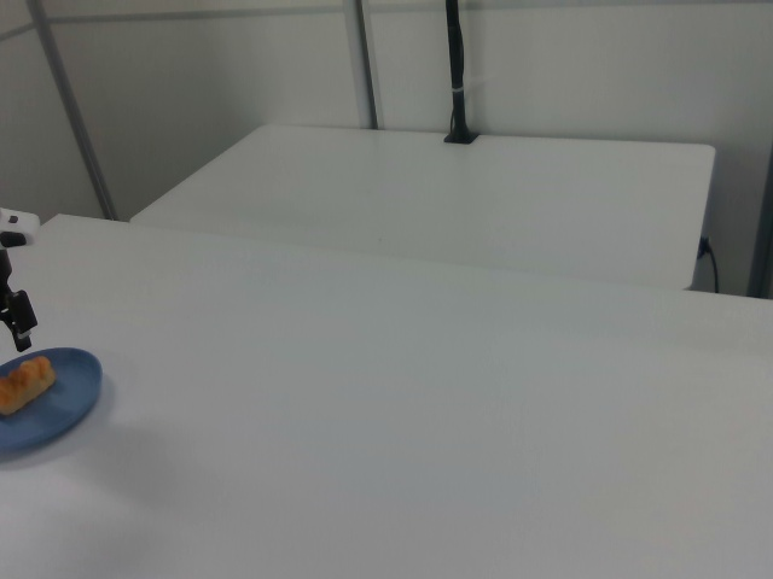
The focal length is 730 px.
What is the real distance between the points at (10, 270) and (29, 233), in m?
0.087
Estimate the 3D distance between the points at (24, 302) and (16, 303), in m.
0.013
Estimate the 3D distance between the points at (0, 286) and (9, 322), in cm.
5.7
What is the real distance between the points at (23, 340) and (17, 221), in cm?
18.4
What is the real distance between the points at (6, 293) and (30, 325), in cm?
5.6
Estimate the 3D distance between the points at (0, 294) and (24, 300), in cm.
3.5
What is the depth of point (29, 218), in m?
1.055
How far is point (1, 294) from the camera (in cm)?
106.2
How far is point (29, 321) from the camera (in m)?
1.083
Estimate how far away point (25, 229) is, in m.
1.029
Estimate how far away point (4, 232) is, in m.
1.016
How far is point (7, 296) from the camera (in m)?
1.059
